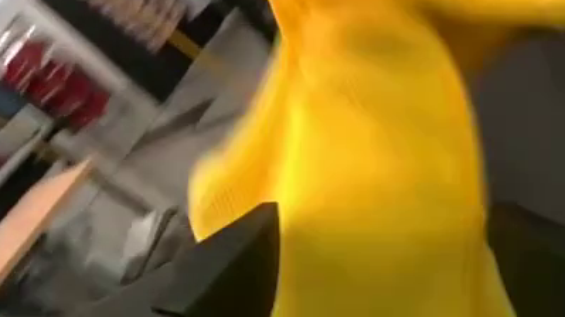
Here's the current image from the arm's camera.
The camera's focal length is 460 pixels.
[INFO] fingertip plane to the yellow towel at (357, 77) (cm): 2.5
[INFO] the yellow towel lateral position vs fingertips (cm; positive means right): -0.8
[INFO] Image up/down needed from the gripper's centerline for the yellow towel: up
